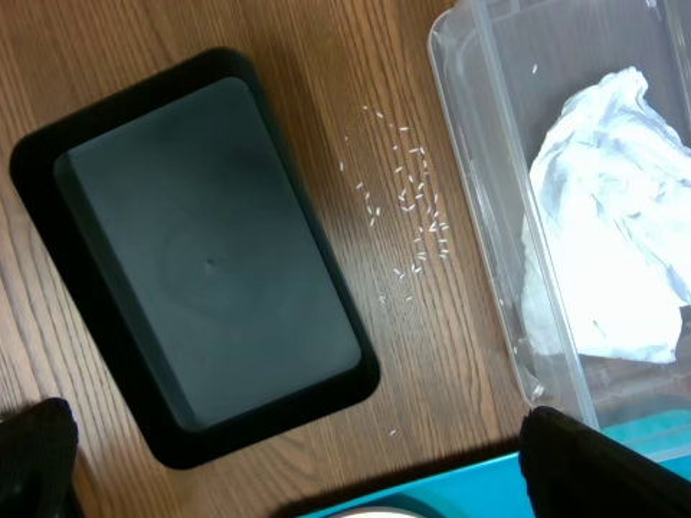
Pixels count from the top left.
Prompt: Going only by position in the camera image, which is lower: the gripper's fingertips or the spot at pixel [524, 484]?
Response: the spot at pixel [524, 484]

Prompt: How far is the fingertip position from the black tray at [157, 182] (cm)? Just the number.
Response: 30.6

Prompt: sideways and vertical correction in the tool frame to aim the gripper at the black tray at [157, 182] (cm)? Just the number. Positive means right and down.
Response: (-11.2, 3.3)

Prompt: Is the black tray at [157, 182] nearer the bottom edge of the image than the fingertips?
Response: no

